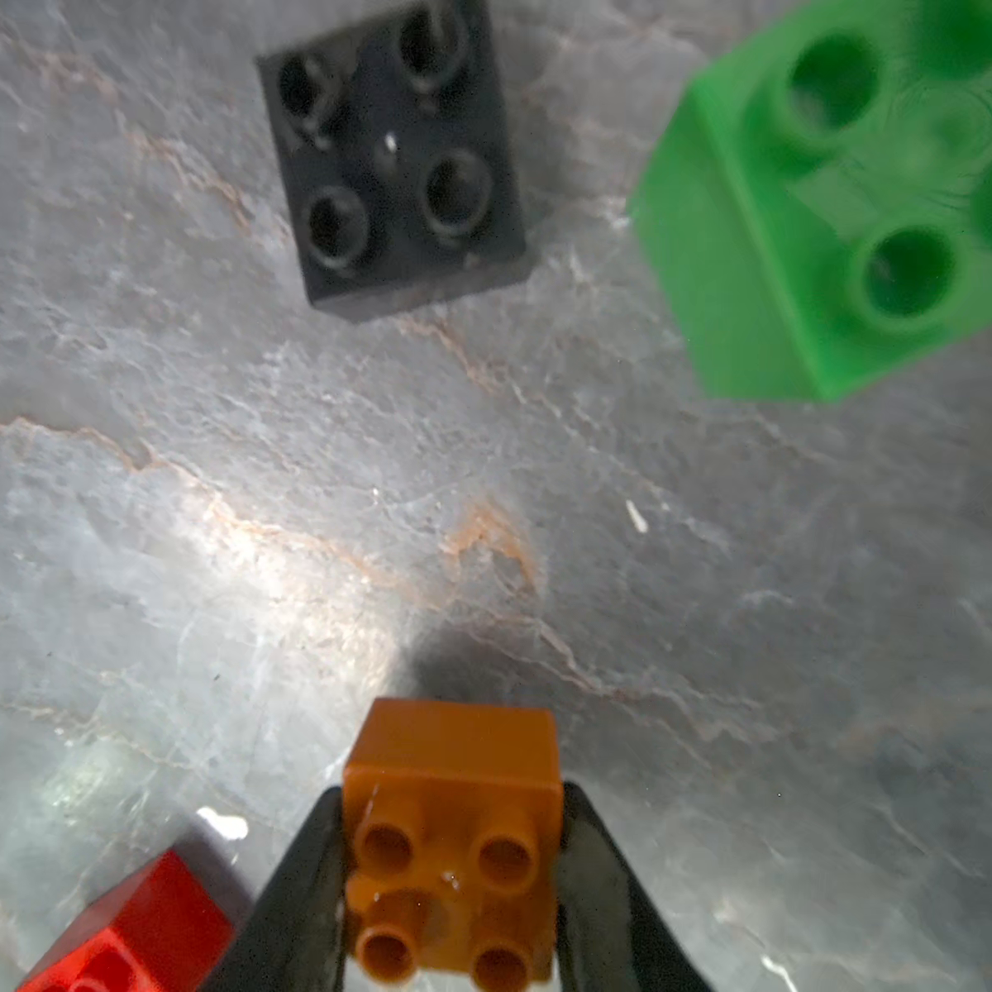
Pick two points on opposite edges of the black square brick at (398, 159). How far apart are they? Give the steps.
True size ≈ 3.1 cm
Opposite edges: (282, 183), (508, 137)
Size in pixels = √((508 - 282)² + (183 - 137)²) = 231 px
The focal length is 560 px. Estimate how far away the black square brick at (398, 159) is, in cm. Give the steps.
Distance = focal length · true size / size in pixels = 560 · 3.1 / 231 = 7.5 cm
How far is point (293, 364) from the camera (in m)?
0.101
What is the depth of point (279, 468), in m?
0.104
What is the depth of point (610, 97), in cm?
8.6
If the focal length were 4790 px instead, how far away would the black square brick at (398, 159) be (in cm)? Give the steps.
Distance = focal length · true size / size in pixels = 4790 · 3.1 / 231 = 64.3 cm
